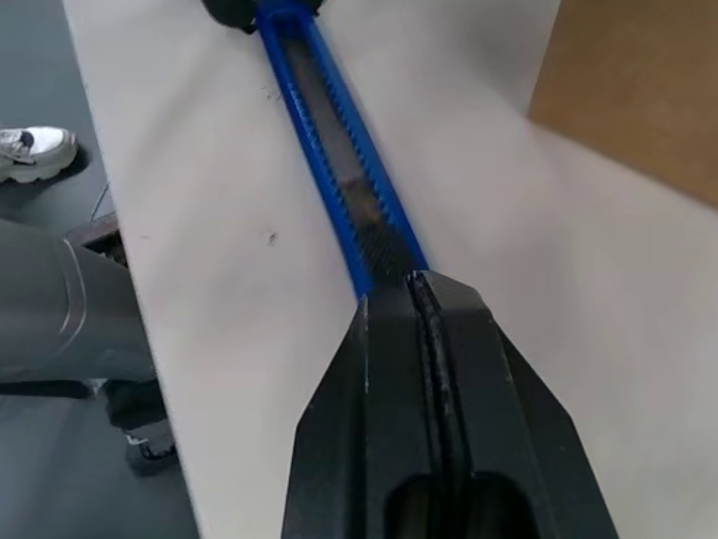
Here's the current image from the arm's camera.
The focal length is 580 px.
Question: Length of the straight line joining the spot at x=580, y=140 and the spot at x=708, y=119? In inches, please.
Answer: 1.2 inches

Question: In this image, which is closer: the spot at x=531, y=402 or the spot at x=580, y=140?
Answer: the spot at x=531, y=402

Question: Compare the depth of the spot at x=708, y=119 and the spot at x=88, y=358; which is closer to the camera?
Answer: the spot at x=708, y=119

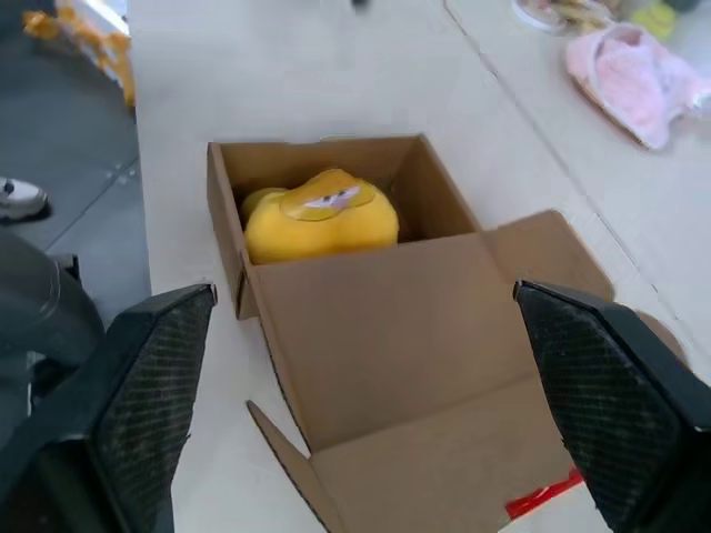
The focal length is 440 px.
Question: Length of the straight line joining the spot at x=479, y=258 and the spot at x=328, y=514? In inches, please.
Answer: 6.4 inches

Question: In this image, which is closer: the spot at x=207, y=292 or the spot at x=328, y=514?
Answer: the spot at x=207, y=292

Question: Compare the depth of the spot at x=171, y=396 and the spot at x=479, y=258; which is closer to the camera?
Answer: the spot at x=171, y=396

